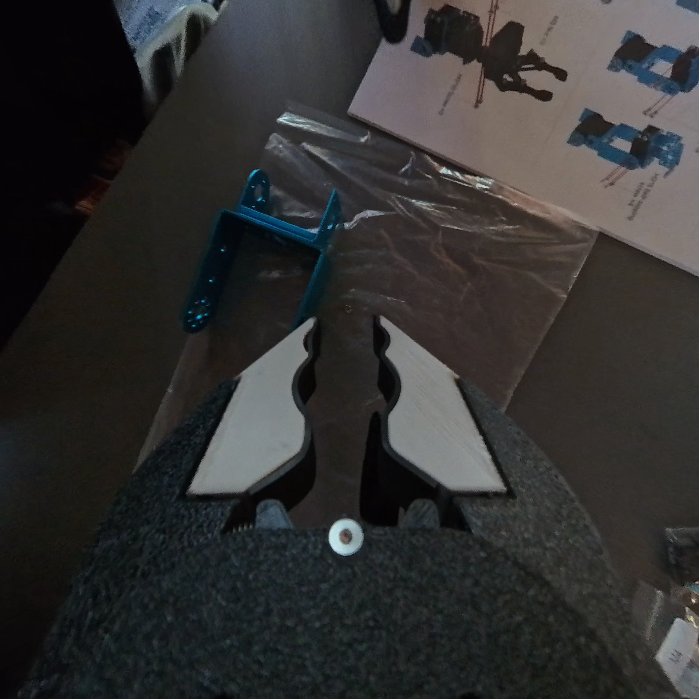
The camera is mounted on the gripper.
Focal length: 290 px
Of the point at (492, 377) and the point at (146, 45), the shallower in depth is the point at (492, 377).
The distance separating the point at (296, 422) and the point at (492, 377) is roughly 12.1 centimeters.
Relative to the camera, the point at (635, 199) is deeper than the point at (296, 422) by 7.0 centimeters.
The camera is separated from the point at (242, 98) by 16.3 centimeters.
Between the point at (137, 131) and the point at (348, 157), the lens is nearest to the point at (348, 157).
In the real scene, the point at (348, 157) and the point at (242, 98) are separated by 6.9 centimeters, point to point.
The distance of the point at (137, 131) from the point at (146, 45) is about 8.0 centimeters.
